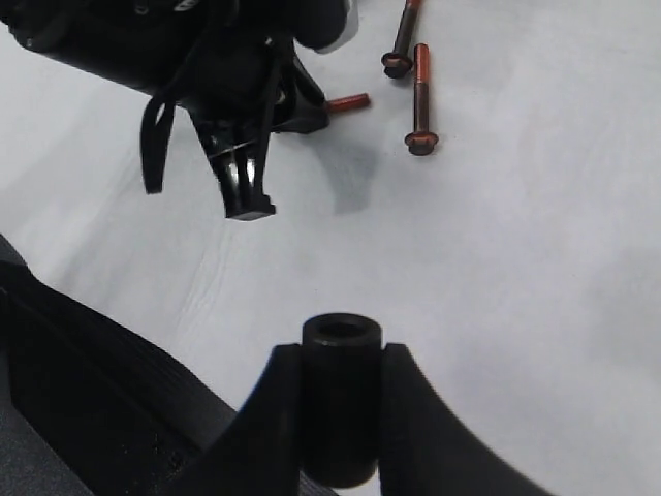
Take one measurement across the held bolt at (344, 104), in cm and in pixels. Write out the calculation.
True size ≈ 2.8 cm
Edge pixels: (326, 108), (370, 99)
Size in the image = √((370 - 326)² + (108 - 99)²) = 45 px
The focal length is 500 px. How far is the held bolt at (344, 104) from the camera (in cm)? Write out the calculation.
Depth = focal length × true size / size in the image = 500 × 2.8 / 45 = 31.1 cm
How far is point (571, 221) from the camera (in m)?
0.257
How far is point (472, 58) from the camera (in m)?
0.291
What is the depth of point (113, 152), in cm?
36.5
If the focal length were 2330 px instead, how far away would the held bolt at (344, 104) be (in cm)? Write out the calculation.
Depth = focal length × true size / size in the image = 2330 × 2.8 / 45 = 145.0 cm
